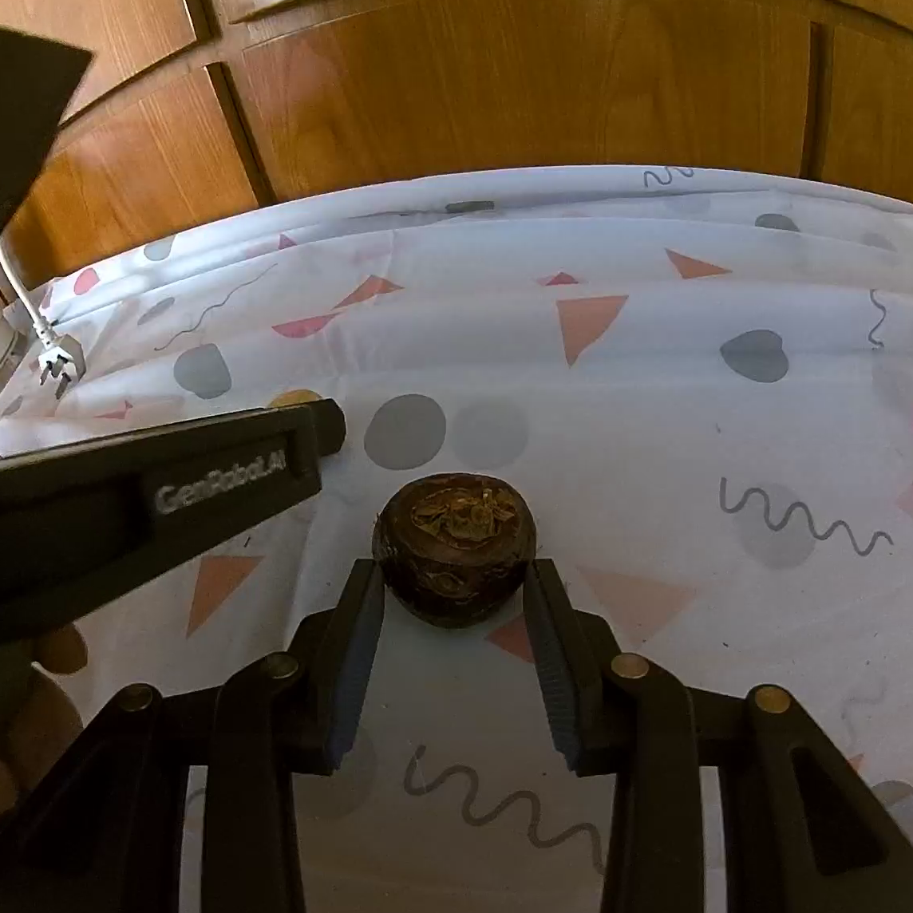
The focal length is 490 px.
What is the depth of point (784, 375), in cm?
15.8
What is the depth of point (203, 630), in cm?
13.4
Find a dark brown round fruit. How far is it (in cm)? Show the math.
Pixel: (456, 541)
Opposite edges: (398, 599), (511, 486)
Size in pixels = √((511 − 398)² + (599 − 486)²) = 160 px
Real size ≈ 4.2 cm
Distance from the camera = focal length × real size / size in pixels = 490 × 4.2 / 160 = 12.9 cm
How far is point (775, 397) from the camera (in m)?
0.15
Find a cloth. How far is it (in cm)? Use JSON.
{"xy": [797, 429], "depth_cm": 14.4}
